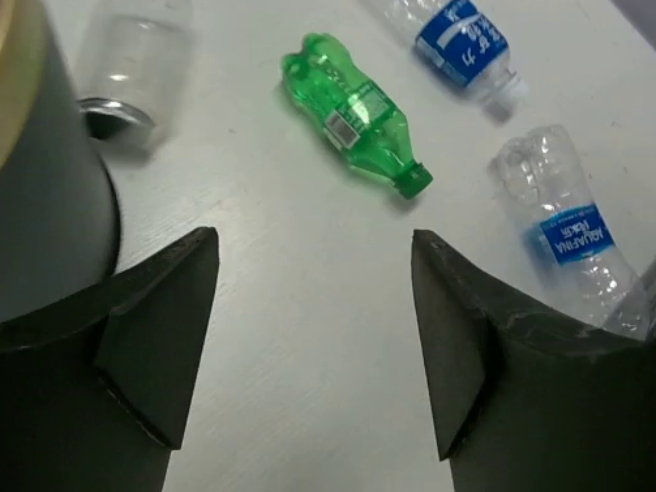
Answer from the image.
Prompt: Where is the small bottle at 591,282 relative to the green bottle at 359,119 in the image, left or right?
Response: Right

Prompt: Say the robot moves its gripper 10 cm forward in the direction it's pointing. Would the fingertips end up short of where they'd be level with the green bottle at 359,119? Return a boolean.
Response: True

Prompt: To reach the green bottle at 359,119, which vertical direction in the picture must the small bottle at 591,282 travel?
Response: Up

